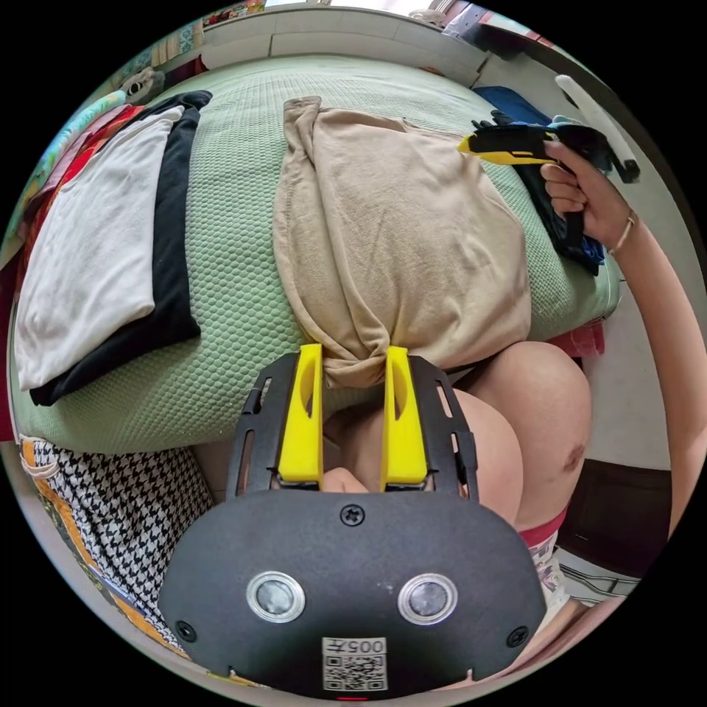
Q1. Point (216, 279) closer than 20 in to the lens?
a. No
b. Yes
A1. b

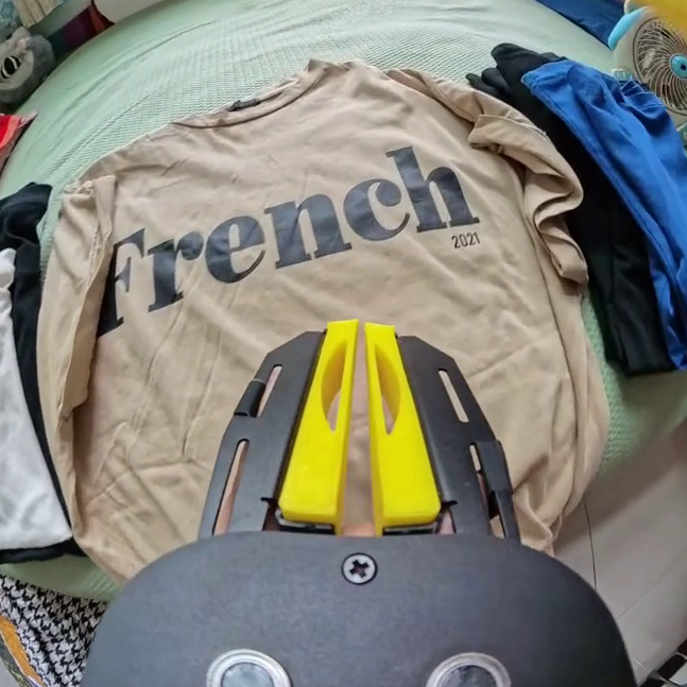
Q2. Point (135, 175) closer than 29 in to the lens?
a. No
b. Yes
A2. b

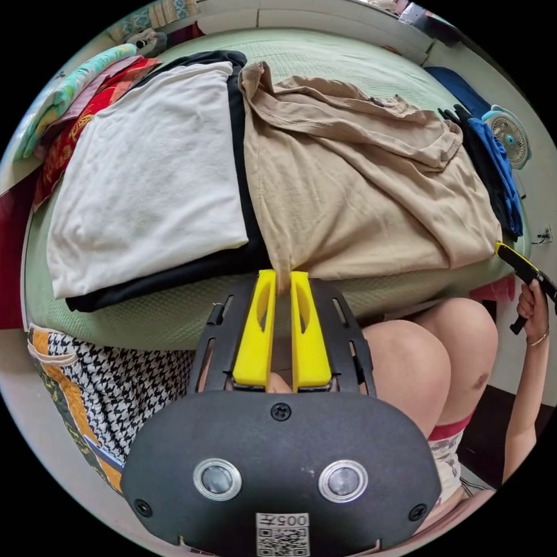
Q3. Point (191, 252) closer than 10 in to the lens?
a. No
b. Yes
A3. b

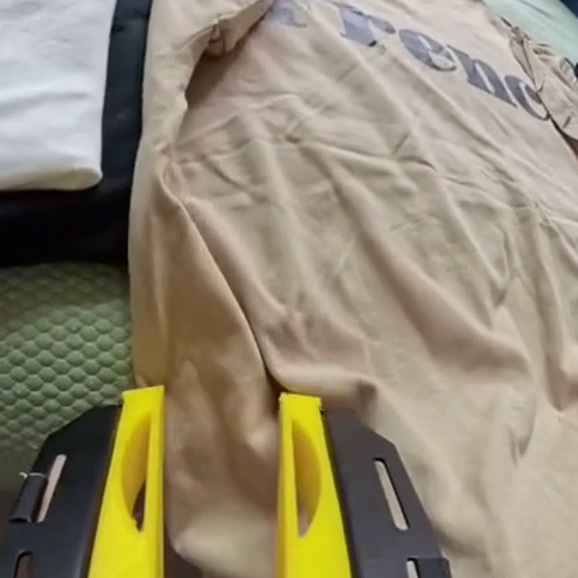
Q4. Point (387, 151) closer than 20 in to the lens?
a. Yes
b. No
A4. a

